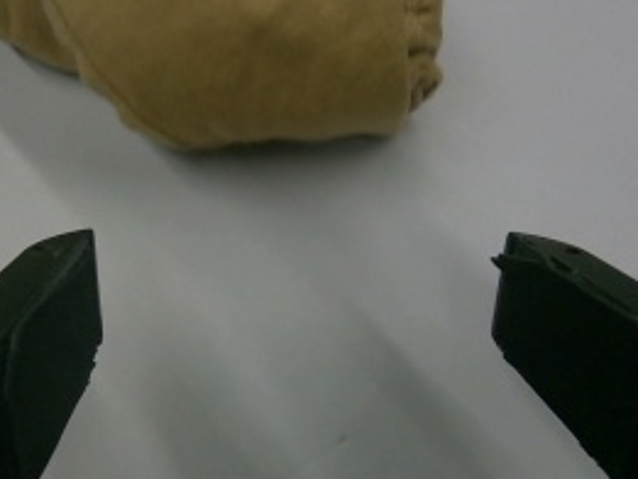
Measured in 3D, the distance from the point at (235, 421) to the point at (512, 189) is 9.6 centimeters.
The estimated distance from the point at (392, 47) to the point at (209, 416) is 8.8 centimeters.
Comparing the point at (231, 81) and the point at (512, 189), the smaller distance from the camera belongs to the point at (231, 81).
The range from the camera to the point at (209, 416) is 11.6 centimeters.
